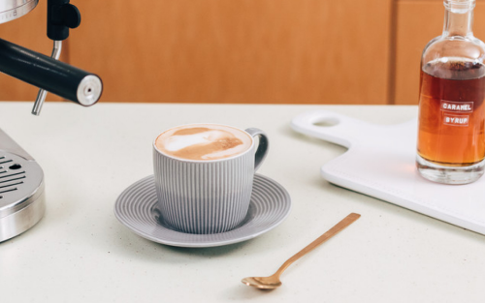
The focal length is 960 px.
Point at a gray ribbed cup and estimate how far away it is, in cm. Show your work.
Location: (207, 189)
Opposite edges: (158, 207), (265, 156)
Size in the image = √((265 − 158)² + (207 − 156)²) = 119 px
True size ≈ 9.6 cm
Depth = focal length × true size / size in the image = 960 × 9.6 / 119 = 77.4 cm
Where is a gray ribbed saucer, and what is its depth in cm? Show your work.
Location: (161, 232)
Opposite edges: (116, 217), (287, 213)
Size in the image = √((287 − 116)² + (217 − 213)²) = 171 px
True size ≈ 14.4 cm
Depth = focal length × true size / size in the image = 960 × 14.4 / 171 = 80.8 cm
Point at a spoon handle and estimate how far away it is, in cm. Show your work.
Location: (319, 240)
Opposite edges: (274, 273), (358, 214)
Size in the image = √((358 − 274)² + (273 − 214)²) = 103 px
True size ≈ 8.8 cm
Depth = focal length × true size / size in the image = 960 × 8.8 / 103 = 82.0 cm
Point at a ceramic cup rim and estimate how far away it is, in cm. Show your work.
Location: (204, 161)
Opposite edges: (151, 144), (253, 143)
Size in the image = √((253 − 151)² + (144 − 143)²) = 102 px
True size ≈ 8.3 cm
Depth = focal length × true size / size in the image = 960 × 8.3 / 102 = 78.1 cm
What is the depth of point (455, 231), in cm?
81.8
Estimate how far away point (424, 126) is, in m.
0.88
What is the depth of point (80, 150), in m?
0.99
